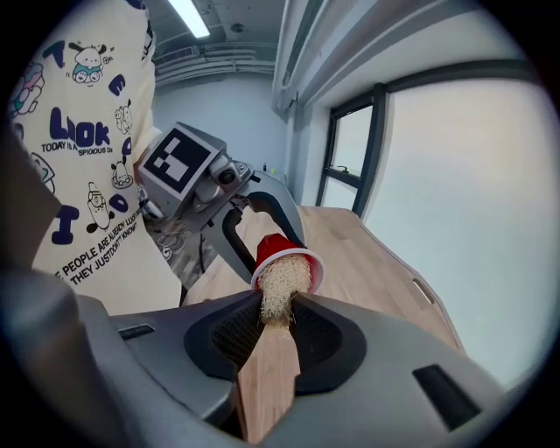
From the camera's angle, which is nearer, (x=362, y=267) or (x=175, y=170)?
(x=175, y=170)

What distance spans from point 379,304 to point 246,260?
0.380 meters

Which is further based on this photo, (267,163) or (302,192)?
(267,163)

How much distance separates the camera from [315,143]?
1.611m

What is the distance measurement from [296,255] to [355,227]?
2.129 feet

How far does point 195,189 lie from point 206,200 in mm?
17

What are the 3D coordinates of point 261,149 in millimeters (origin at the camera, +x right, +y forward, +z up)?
(-364, 2411, 1459)

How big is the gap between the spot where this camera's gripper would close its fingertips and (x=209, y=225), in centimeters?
9.5

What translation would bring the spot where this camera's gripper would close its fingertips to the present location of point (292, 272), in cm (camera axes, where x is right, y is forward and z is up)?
(1.9, 0.7, 0.8)

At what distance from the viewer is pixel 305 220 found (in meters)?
0.673

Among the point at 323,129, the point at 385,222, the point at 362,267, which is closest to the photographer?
the point at 362,267

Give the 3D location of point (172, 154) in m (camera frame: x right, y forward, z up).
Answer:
(-0.104, 0.099, 0.066)

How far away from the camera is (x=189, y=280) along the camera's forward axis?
3.155ft

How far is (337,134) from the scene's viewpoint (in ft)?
4.802

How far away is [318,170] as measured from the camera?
178.4cm

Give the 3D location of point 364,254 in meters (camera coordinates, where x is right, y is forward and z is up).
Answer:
(0.334, 0.461, -0.125)

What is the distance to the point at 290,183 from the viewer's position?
2454 mm

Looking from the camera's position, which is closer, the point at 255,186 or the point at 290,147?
the point at 255,186

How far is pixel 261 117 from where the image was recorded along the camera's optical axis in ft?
7.006

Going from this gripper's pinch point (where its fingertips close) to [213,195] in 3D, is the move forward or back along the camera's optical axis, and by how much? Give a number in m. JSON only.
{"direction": "forward", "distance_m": 0.023}

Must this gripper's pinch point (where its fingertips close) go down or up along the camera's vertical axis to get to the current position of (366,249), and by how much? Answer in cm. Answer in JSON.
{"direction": "down", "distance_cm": 6.0}

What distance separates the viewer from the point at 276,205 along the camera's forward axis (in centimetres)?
15.3

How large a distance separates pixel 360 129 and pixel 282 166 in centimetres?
173.0

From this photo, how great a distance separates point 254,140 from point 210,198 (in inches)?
108.10

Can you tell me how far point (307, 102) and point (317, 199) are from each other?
5.063ft

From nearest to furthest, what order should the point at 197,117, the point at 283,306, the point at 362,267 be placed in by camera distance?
the point at 283,306 < the point at 362,267 < the point at 197,117

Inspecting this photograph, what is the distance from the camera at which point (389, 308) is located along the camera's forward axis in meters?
0.259
